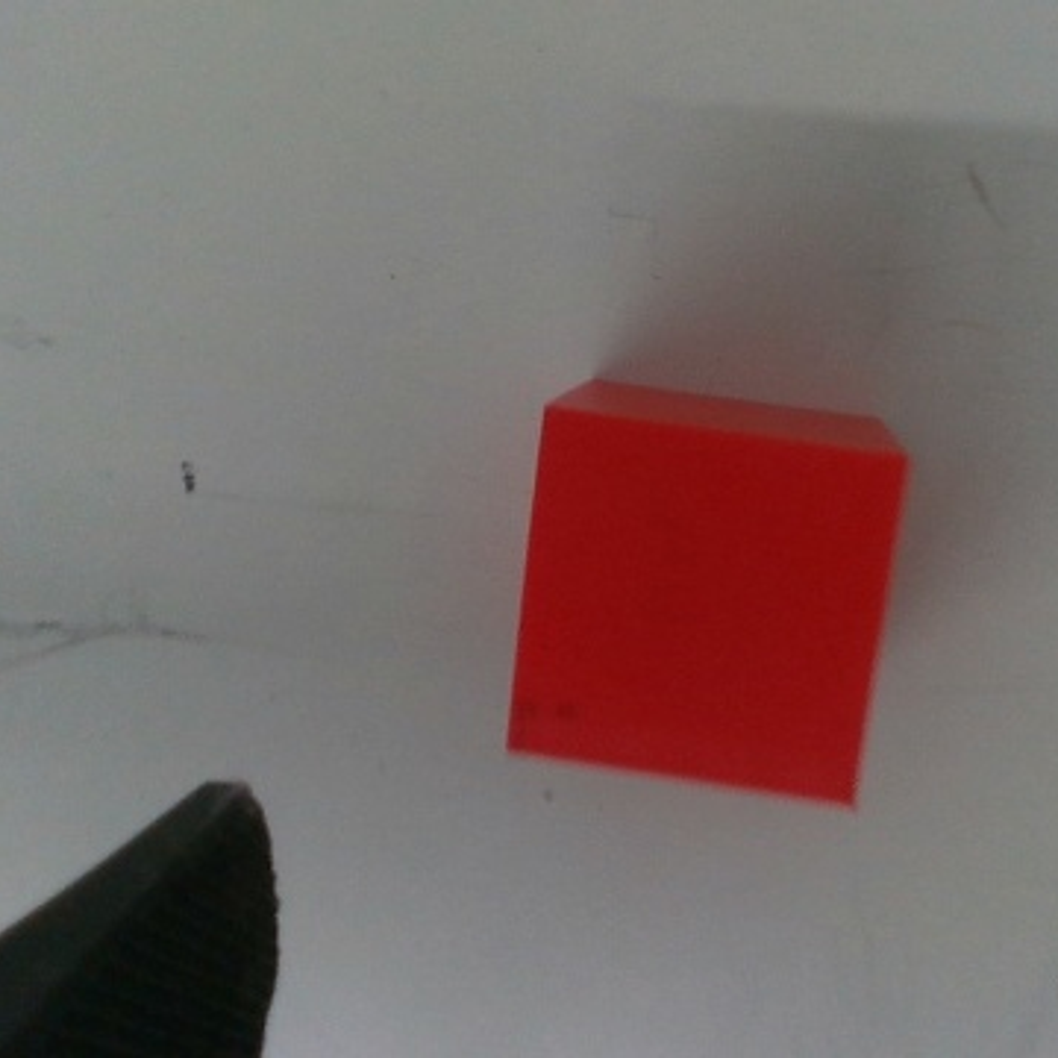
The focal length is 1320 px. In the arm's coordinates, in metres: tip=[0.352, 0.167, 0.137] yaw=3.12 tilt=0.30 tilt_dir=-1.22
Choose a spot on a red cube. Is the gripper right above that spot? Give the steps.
Red cube: pixel (715, 504)
Where the gripper would land: (696, 744)
Gap right in the image ≈ 0.002 m
Gap up in the image ≈ 0.032 m
Image right, in the arm's axes = (cos(yaw), sin(yaw)) = (cos(3.12), sin(3.12)) = (-1.000, 0.022)
Image up, in the arm's axes = (-sin(yaw), cos(yaw)) = (-0.022, -1.000)
Move = gap right × image right + gap up × image up = 0.002 × (-1.000, 0.022) + 0.032 × (-0.022, -1.000) = (-0.003, -0.032) m
New position = tip + move = (0.352, 0.167) + (-0.003, -0.032) = (0.349, 0.135) m
Length of the move = √((-0.003)² + (-0.032)²) = 0.032 m
Lined up (within 0.02 m)? 0.032 ≥ 0.02, so no
